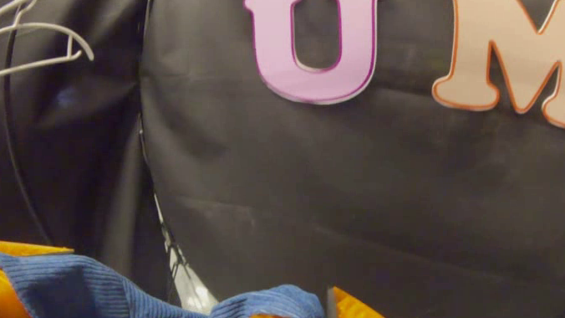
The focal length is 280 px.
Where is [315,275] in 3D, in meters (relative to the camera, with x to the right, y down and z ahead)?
(0.070, 0.298, 0.544)

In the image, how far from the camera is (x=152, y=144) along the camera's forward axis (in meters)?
0.62

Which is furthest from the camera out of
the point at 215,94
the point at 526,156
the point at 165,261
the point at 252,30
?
the point at 165,261

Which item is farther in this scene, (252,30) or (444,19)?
(252,30)

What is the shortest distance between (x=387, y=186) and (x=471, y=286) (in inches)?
12.81

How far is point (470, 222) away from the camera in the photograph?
0.37 meters

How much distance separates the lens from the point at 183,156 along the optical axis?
1.960 feet

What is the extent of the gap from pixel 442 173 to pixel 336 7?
1.204 ft

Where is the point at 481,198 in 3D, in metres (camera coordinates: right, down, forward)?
(0.332, 0.068, 0.350)

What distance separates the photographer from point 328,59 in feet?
1.40

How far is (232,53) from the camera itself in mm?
503

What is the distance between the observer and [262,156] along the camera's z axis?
0.53 m

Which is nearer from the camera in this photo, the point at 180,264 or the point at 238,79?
the point at 238,79

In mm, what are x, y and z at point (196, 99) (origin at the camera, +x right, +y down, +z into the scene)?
(-190, -151, 554)

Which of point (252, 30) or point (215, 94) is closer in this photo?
point (252, 30)

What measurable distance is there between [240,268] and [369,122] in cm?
51.4

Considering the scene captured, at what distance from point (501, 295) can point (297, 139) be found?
0.60 metres

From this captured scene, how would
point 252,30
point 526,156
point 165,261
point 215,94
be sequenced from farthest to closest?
1. point 165,261
2. point 215,94
3. point 252,30
4. point 526,156

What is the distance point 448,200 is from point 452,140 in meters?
0.12

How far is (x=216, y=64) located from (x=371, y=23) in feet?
1.05

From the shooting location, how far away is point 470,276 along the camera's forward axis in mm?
386

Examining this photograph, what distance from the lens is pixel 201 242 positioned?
0.66 m

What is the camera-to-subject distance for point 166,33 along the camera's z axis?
54.1cm
